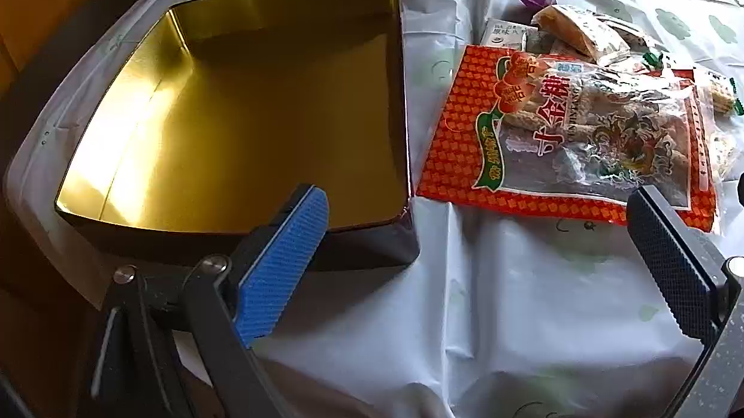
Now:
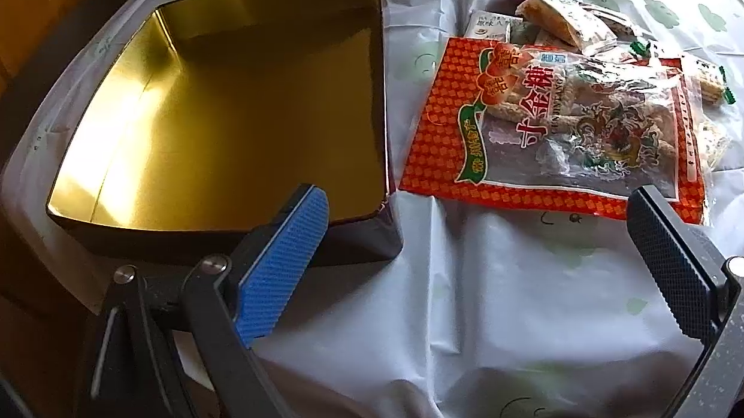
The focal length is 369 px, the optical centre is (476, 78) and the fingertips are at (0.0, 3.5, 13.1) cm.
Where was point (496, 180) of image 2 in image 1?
[513, 187]
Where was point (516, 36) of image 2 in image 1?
[532, 45]
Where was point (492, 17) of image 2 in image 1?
[508, 26]
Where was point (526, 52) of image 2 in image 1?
[543, 62]
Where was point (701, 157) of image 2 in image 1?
[712, 167]
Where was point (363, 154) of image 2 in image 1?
[380, 160]
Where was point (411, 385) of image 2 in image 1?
[426, 389]
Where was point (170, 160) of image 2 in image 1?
[181, 160]
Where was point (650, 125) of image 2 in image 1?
[664, 135]
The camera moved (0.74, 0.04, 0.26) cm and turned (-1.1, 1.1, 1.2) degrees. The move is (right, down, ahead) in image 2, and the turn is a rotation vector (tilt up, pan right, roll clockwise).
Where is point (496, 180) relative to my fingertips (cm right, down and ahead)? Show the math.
Match in image 1: (513, 187)
Lens distortion: small
Without the rotation = (513, 187) rotated by (1.1, -1.1, -1.2) degrees = (508, 178)
Disparity in x = 508 - 496 = 12 px
Pixels from centre = 508 - 476 = 32 px
Depth = (focal length × move right - pixels from centre × move ahead) / disparity = (369 × 0.74 - 32 × 0.26) / 12 = (273.06 - 8.32) / 12 = 264.74 / 12 = 22.1 cm
Right of the camera ≈ 1.3 cm
Down from the camera ≈ 6.3 cm
From the fingertips = (right, down, depth) - fingertips = (1.3, 6.3, 22.1) - (0.0, 3.5, 13.1) = (1.3, 2.8, 9.0) cm
Is that point where the fingertips would close? no
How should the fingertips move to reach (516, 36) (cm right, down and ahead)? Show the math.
Match in image 1: (532, 45)
Lens distortion: small
Without the rotation = (532, 45) rotated by (1.1, -1.1, -1.2) degrees = (524, 37)
Disparity in x = 524 - 516 = 8 px, too small to triangulate
Estimated depth ≈ 33.4 cm
Right of the camera = (x - centre x) × depth / focal length = (516 - 476) × 33.4 / 369 = 3.6 cm
Down from the camera = (y - centre y) × depth / focal length = (36 - 78) × 33.4 / 369 = -3.8 cm
From the fingertips = (right, down, depth) - fingertips = (3.6, -3.8, 33.4) - (0.0, 3.5, 13.1) = (3.6, -7.3, 20.3) cm
Is that point where the fingertips would close? no
